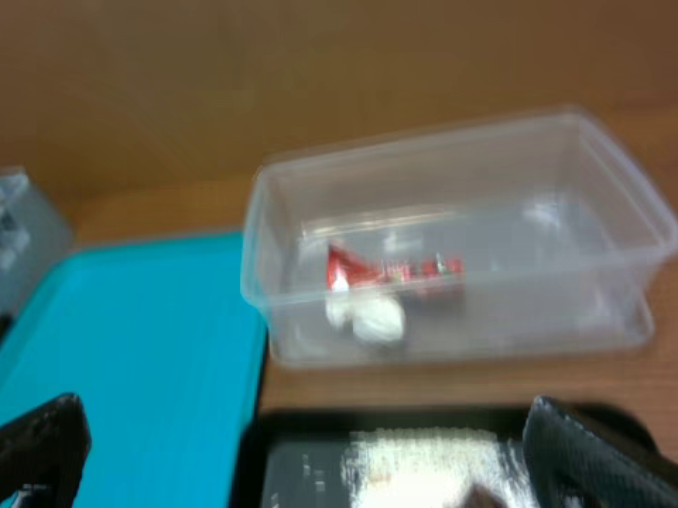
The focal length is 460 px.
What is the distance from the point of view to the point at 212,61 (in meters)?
0.56

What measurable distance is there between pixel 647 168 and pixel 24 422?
2.013 ft

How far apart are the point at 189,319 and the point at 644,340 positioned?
0.41 metres

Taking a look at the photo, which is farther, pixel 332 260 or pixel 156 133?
pixel 156 133

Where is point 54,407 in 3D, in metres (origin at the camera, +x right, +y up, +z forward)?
(-0.053, -0.028, 0.081)

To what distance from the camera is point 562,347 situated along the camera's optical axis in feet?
1.27

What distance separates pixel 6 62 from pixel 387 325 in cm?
58.0

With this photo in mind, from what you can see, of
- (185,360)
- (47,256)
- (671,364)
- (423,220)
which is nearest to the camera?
(671,364)

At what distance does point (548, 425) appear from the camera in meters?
0.09

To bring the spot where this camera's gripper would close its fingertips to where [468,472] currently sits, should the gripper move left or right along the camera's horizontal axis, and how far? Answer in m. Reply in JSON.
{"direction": "right", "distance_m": 0.098}

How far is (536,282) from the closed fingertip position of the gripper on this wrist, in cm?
27.9

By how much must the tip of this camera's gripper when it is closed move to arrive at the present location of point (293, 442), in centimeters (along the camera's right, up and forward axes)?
(-3.0, -11.6, 26.9)

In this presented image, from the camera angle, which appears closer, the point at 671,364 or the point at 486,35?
the point at 671,364

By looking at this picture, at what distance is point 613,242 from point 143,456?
0.44 m

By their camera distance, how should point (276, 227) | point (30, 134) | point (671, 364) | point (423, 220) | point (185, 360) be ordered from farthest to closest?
point (30, 134)
point (423, 220)
point (276, 227)
point (185, 360)
point (671, 364)

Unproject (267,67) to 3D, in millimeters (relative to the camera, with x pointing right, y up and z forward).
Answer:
(-89, 232, 562)

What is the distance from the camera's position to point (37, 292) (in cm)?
52.8

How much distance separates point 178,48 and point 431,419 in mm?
499

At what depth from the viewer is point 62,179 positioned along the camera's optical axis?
682 mm

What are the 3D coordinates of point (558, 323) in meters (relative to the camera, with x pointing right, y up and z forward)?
(0.181, -0.058, 0.393)

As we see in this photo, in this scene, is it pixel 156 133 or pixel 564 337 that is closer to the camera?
pixel 564 337

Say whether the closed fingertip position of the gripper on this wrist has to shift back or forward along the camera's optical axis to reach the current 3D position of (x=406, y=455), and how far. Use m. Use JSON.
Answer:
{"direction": "forward", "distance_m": 0.249}

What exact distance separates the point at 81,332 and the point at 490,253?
44.7 cm

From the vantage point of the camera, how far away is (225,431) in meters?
0.38

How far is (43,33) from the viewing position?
1.724ft

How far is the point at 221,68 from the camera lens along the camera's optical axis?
562 millimetres

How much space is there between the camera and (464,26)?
535 millimetres
